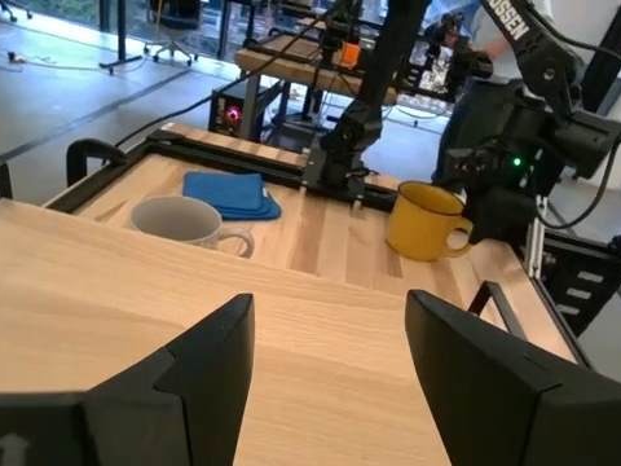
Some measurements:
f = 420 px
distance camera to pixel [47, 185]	221.0 centimetres.
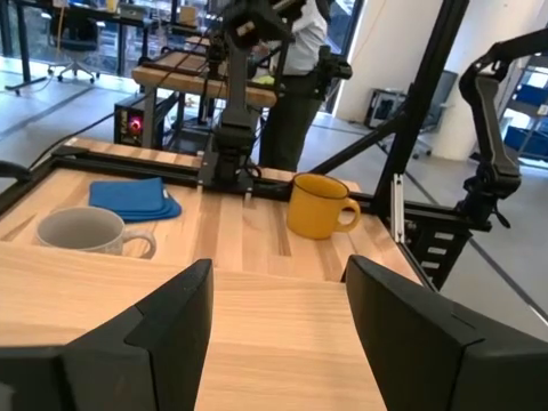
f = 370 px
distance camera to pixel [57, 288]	28.1 centimetres.
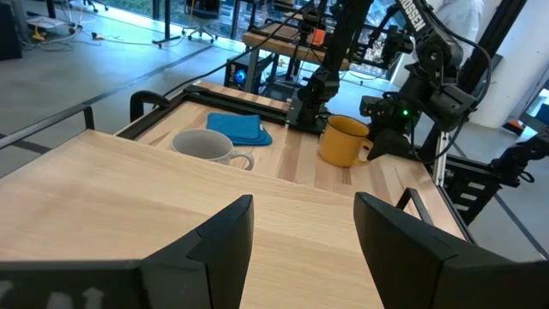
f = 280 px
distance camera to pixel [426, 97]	54.9 centimetres.
